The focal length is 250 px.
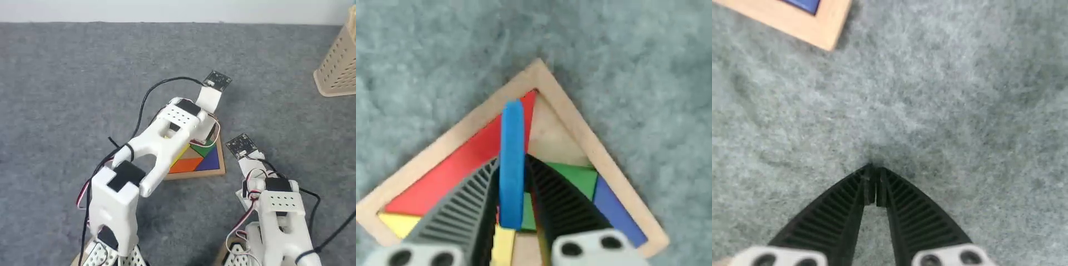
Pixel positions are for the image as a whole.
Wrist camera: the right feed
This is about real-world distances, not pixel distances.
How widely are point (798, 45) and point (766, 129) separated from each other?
39mm

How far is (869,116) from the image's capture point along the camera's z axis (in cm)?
11.1

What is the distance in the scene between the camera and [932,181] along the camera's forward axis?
12.2cm

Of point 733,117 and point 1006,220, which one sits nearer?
point 733,117

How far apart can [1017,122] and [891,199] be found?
0.068 m

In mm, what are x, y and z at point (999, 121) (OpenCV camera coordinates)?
(48, -5, 116)

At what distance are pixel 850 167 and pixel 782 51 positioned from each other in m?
0.057

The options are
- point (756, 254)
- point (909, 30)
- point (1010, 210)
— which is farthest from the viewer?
point (1010, 210)

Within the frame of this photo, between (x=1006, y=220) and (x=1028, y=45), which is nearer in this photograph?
(x=1028, y=45)

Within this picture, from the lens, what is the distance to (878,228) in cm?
12.6

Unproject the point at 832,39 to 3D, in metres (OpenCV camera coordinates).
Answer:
(-0.023, -0.035, 0.093)

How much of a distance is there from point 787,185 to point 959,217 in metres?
0.086

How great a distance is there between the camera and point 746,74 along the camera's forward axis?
10.2cm

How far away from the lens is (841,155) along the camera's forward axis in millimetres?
115

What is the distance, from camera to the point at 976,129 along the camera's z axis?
0.116 metres

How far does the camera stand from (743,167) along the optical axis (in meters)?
0.113

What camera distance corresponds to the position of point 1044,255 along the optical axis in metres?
0.141
